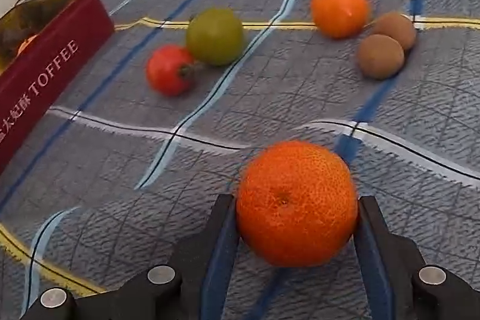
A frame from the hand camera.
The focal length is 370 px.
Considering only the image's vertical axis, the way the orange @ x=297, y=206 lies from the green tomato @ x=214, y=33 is down.
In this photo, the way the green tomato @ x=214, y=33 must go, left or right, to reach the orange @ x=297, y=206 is right.
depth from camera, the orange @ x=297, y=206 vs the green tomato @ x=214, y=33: closer
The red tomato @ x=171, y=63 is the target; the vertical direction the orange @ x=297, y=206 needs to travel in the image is up.
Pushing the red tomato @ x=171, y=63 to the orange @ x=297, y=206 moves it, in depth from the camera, closer
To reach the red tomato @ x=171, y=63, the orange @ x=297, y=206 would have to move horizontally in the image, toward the left.
